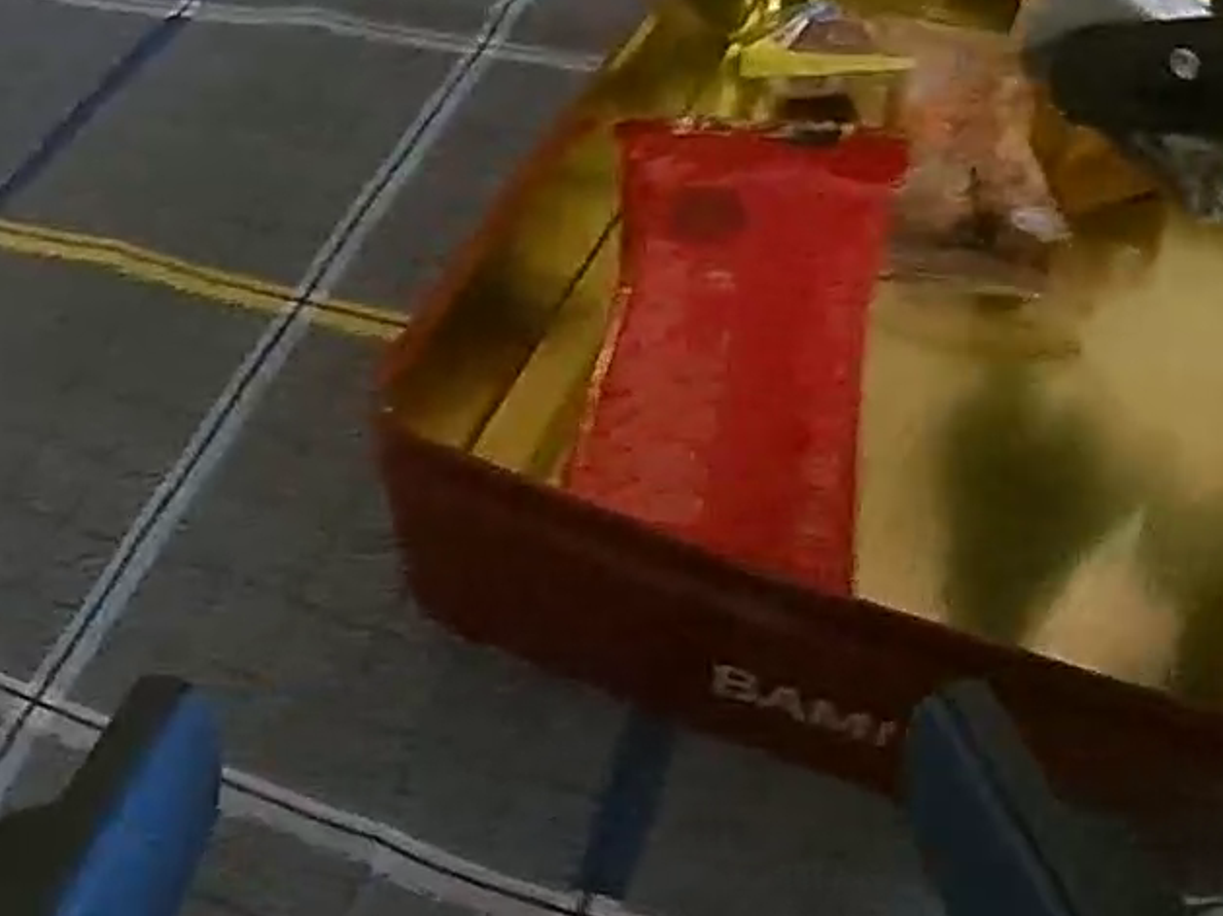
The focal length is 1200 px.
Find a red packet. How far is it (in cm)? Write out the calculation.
Position in the image: (726, 399)
Edges: (611, 330), (861, 363)
Size in pixels = √((861 − 611)² + (363 − 330)²) = 252 px
Actual size ≈ 4.7 cm
Depth = focal length × actual size / size in pixels = 1200 × 4.7 / 252 = 22.4 cm
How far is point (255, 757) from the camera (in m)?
0.193
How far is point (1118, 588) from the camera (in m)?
0.212
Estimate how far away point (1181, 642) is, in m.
0.203
